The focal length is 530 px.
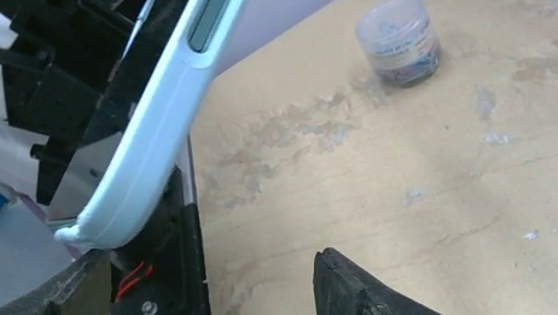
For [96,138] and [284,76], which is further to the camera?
[284,76]

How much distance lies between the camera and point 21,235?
0.642 meters

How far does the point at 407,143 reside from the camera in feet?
1.413

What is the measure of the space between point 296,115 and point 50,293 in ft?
1.451

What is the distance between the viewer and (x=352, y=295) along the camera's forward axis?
0.109 m

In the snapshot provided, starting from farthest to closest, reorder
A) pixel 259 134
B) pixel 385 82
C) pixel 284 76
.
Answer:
pixel 284 76 → pixel 259 134 → pixel 385 82

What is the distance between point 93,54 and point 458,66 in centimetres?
29.5

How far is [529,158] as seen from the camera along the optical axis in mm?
365

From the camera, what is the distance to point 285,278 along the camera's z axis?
1.298 ft

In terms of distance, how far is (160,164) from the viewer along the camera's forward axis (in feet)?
0.348

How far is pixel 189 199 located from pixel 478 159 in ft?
0.886

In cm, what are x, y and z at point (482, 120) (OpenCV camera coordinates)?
(14.7, -2.6, 40.8)

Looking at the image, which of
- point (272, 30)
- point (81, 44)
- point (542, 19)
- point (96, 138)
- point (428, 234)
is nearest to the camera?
point (96, 138)

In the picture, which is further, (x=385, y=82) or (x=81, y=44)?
(x=385, y=82)

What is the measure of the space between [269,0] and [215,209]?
29.9 centimetres

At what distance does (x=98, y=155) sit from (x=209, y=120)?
18.68 inches

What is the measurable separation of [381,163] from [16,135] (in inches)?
11.14

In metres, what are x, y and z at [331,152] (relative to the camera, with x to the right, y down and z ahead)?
(0.044, -0.003, 0.466)

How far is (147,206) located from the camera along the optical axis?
0.107 m

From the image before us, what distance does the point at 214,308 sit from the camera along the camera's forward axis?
40.9 centimetres

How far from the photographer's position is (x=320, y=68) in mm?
566

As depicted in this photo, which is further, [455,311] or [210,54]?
[455,311]

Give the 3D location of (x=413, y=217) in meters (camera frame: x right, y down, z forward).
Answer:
(0.092, 0.043, 0.377)
